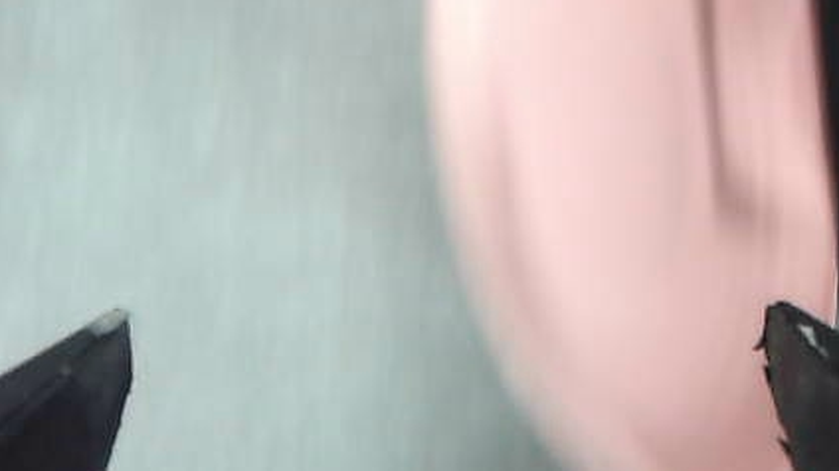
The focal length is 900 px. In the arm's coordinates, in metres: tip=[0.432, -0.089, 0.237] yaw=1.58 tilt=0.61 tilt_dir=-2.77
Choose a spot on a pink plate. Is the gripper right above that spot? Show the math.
Pink plate: pixel (626, 139)
Where the gripper would land: (529, 327)
Offset right in the image ≈ 0.018 m
Offset up in the image ≈ 0.046 m
Image right, in the arm's axes = (cos(yaw), sin(yaw)) = (cos(1.58), sin(1.58)) = (-0.009, 1.000)
Image up, in the arm's axes = (-sin(yaw), cos(yaw)) = (-1.000, -0.009)
Move = offset right × image right + offset up × image up = 0.018 × (-0.009, 1.000) + 0.046 × (-1.000, -0.009) = (-0.046, 0.018) m
New position = tip + move = (0.432, -0.089) + (-0.046, 0.018) = (0.386, -0.071) m
Distance to move = √((-0.046)² + 0.018²) = 0.049 m
Lined up (within 0.02 m)? 0.049 ≥ 0.02, so no
